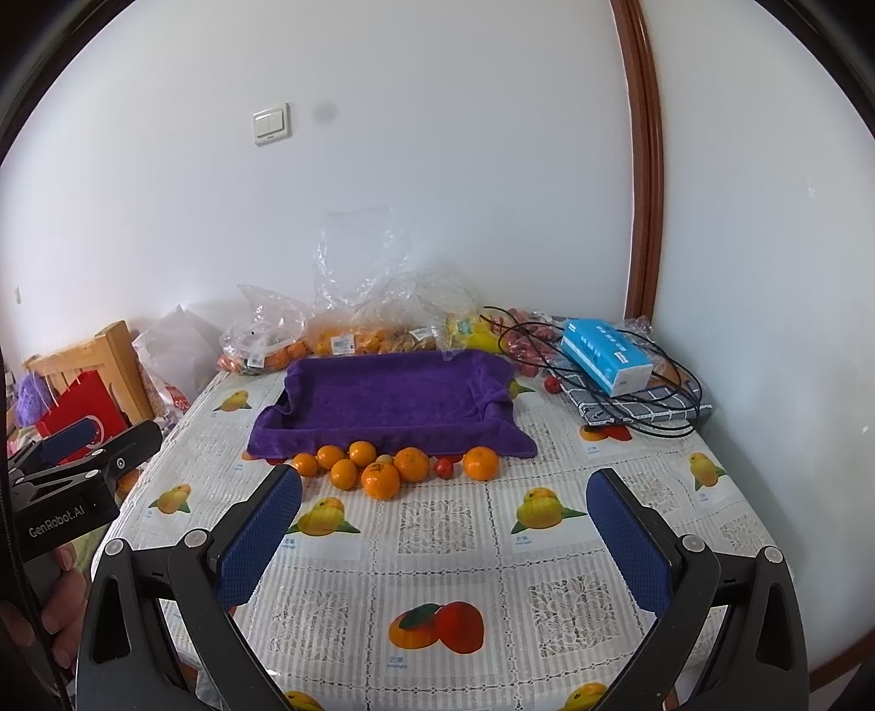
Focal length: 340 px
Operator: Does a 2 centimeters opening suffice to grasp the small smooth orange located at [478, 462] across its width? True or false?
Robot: False.
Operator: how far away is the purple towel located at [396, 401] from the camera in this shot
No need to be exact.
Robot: Approx. 52 centimeters.
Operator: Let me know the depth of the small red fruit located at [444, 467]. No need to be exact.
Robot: Approx. 38 centimeters.
